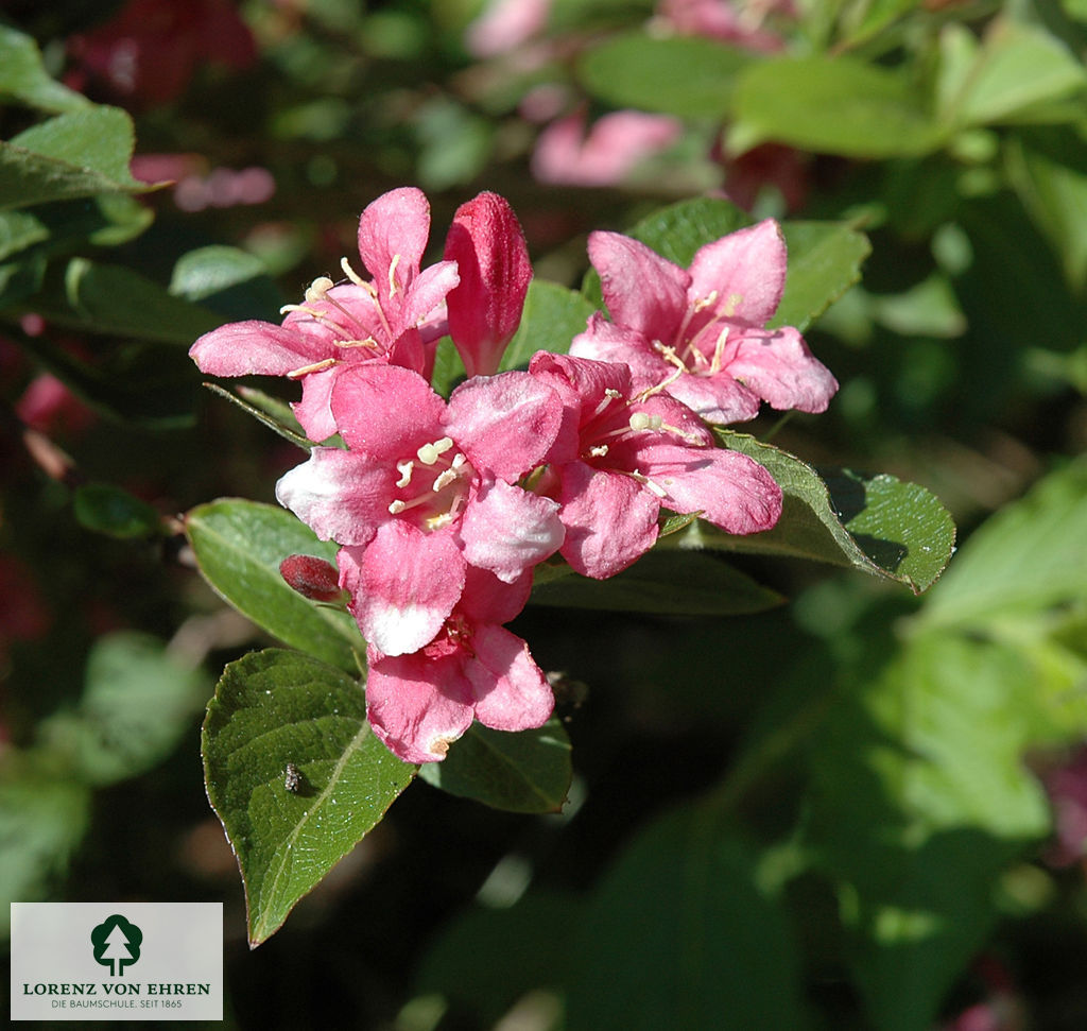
Q: Tell me how far it is between the flower cluster near <509, 441> and the pink petal near <487, 279>.
A. 48 millimeters
B. 34 millimeters
A: B. 34 millimeters
Q: Looking at the picture, what's the actual width of the flower cluster near <509, 441>?
A. 156 millimeters
B. 86 millimeters
C. 47 millimeters
A: B. 86 millimeters
Q: Along whichever side is longest, how long is the pink petal near <487, 279>?
A. 28 millimeters
B. 16 millimeters
A: A. 28 millimeters
